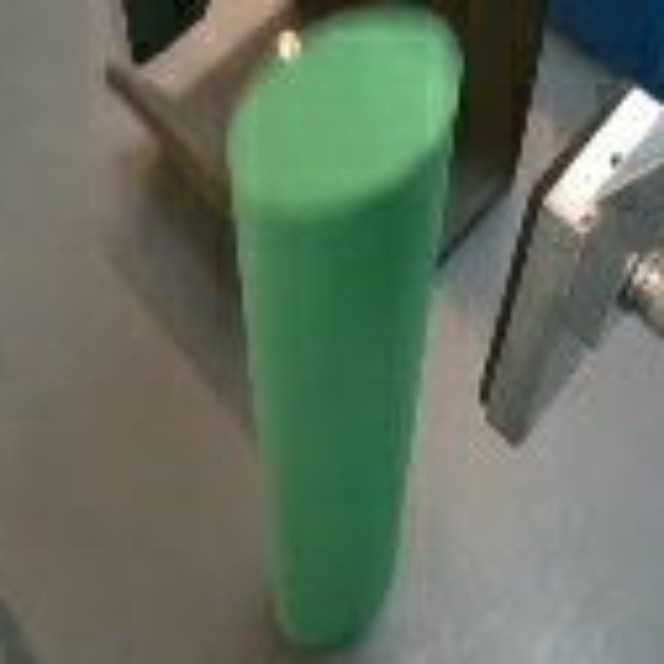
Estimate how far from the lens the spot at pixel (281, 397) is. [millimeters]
The spot at pixel (281, 397) sits about 171 mm away.
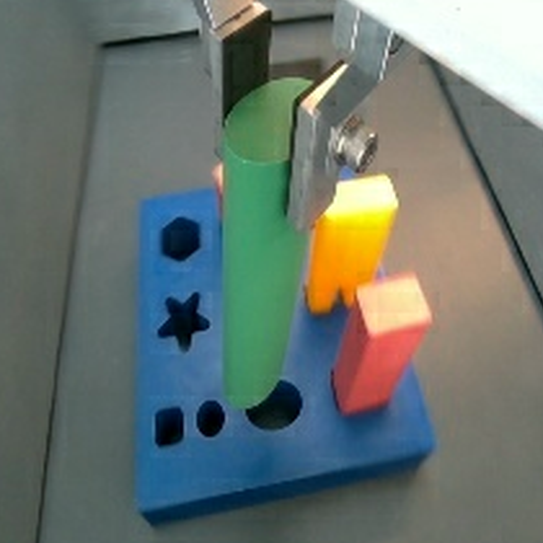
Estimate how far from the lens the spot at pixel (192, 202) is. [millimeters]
The spot at pixel (192, 202) sits about 416 mm away.
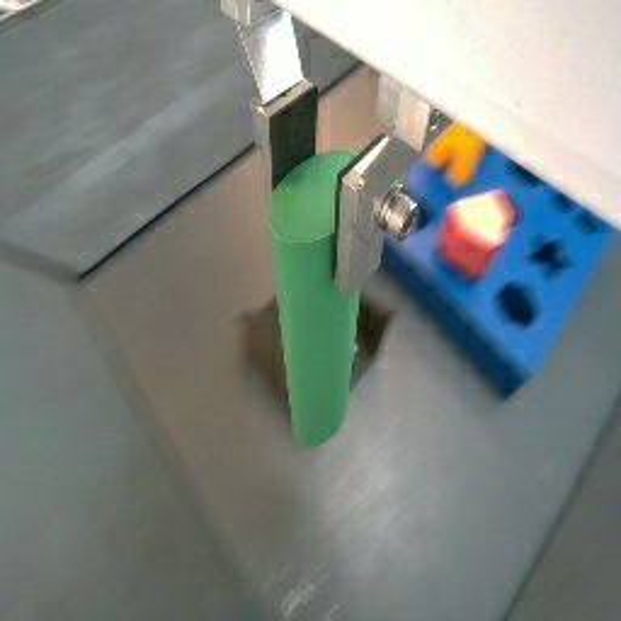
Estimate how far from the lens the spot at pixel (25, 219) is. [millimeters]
The spot at pixel (25, 219) sits about 423 mm away.
